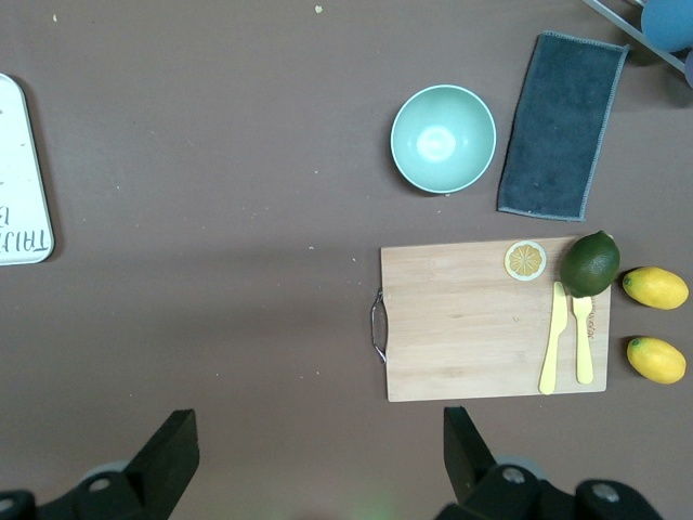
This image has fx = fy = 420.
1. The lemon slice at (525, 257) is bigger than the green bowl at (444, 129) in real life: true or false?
false
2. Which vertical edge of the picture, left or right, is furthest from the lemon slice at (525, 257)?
left
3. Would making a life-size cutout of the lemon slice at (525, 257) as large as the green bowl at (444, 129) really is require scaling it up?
yes
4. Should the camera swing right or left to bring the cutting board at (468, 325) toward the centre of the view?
right
